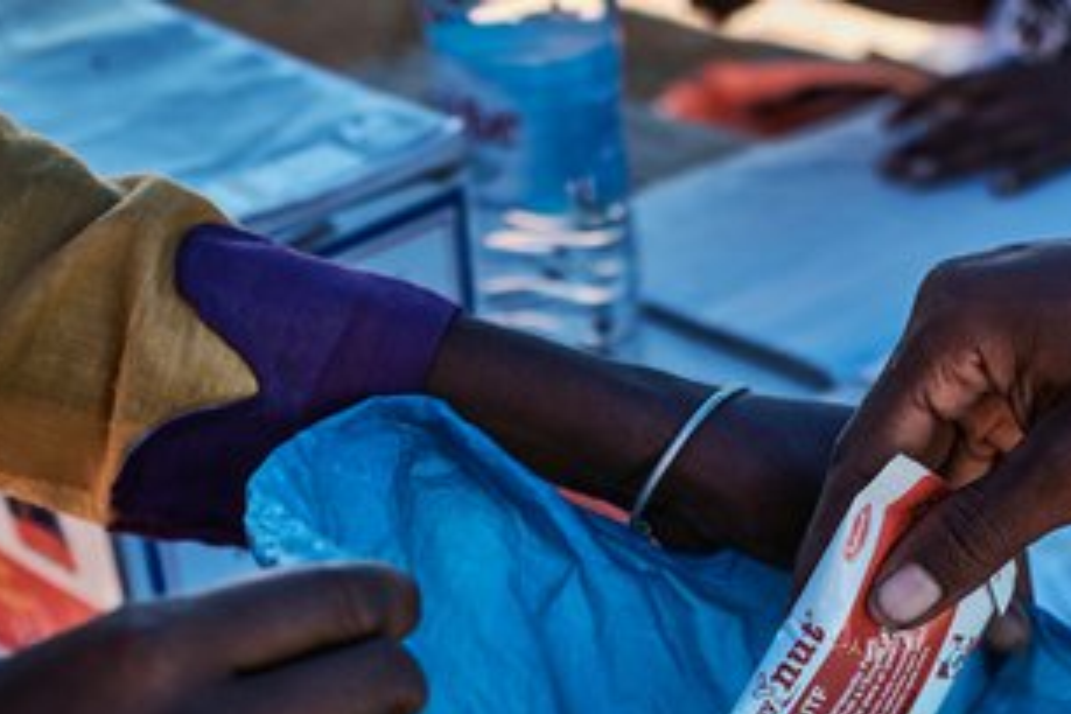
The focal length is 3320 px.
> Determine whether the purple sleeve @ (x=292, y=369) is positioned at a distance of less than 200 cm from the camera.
yes
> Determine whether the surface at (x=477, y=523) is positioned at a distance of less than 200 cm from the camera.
yes
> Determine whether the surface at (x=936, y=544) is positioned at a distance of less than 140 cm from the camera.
yes
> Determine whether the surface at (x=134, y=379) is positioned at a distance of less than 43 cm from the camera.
no
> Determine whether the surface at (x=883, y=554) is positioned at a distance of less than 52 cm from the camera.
no
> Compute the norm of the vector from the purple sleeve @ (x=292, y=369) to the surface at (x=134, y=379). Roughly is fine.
4 cm
